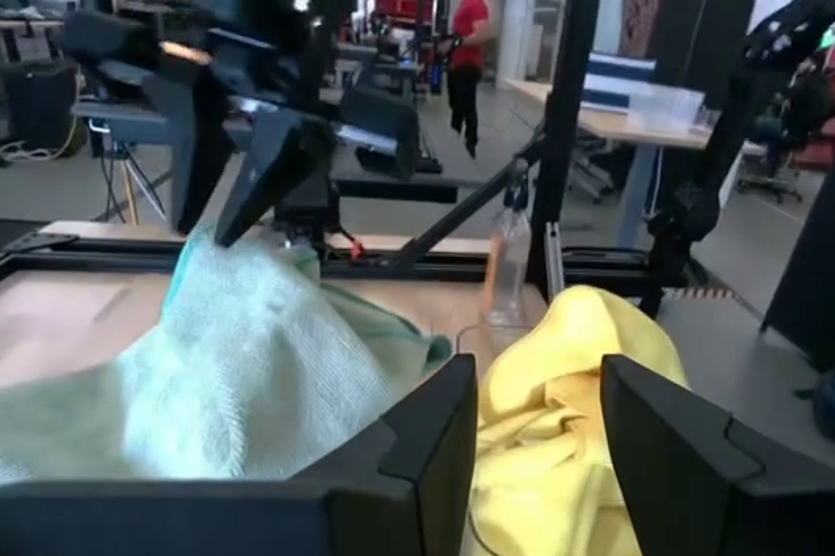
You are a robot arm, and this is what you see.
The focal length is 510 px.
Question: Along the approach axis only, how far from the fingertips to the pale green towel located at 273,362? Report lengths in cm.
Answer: 12.5

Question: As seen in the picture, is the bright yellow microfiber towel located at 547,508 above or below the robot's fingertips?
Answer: Below.

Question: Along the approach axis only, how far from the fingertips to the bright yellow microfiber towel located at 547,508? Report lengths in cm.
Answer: 15.7

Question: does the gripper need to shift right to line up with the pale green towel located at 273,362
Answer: No.

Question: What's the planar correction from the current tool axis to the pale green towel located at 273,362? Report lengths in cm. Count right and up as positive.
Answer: (-12.0, -6.5)

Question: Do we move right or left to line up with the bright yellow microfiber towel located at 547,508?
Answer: right

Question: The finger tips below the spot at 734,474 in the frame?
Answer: No.

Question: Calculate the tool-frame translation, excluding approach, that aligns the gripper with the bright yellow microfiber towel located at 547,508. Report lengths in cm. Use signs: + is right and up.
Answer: (2.3, -18.6)

